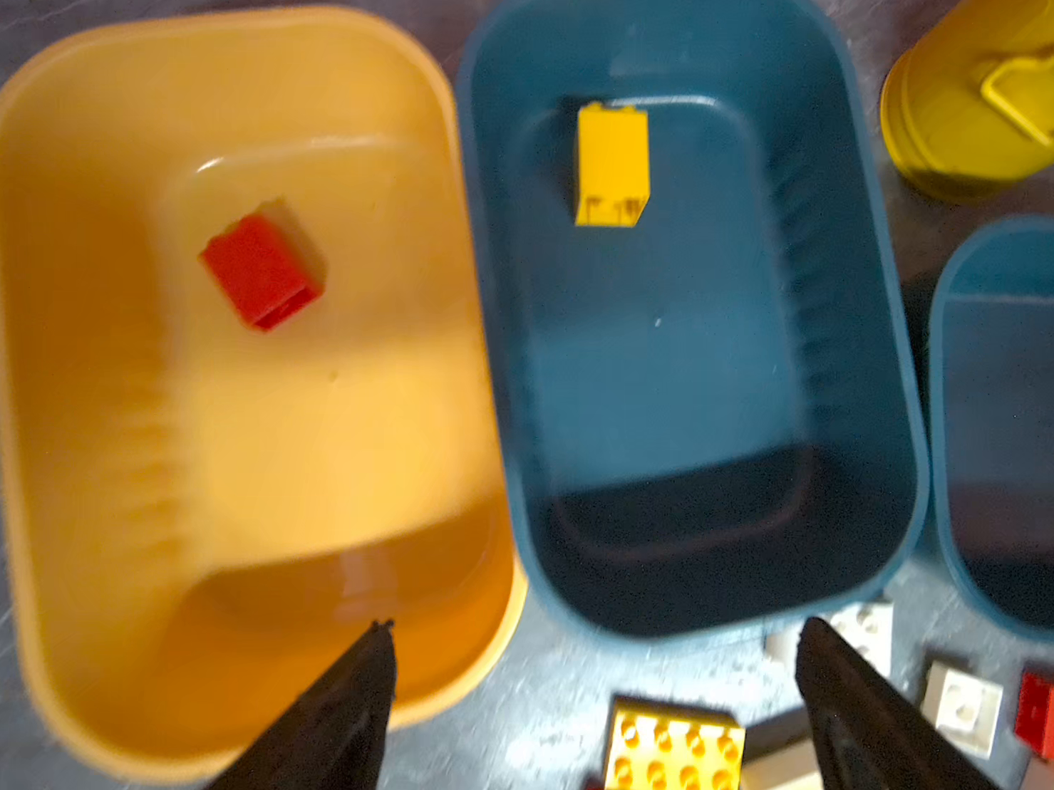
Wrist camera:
width of the yellow brick at (613, 131)?
1: 3.3 centimetres
2: 0.6 centimetres
3: 1.1 centimetres
4: 1.9 centimetres
-> 1
what is distance between the yellow brick at (613, 131) and the orange-yellow container at (256, 490)
1: 22.6 centimetres
2: 35.9 centimetres
-> 1
